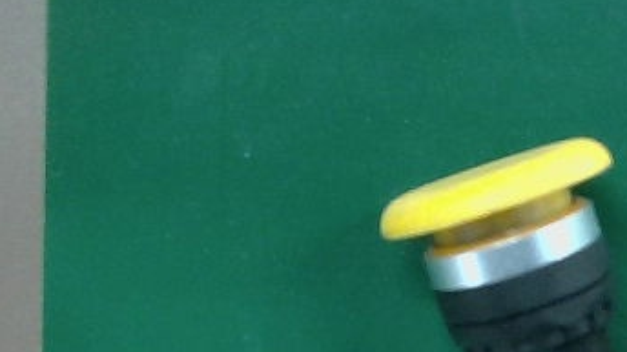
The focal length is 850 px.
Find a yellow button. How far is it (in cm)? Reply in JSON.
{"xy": [529, 176], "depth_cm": 13.7}
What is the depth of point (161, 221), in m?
0.152
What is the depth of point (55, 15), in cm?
14.7
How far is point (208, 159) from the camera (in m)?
0.151
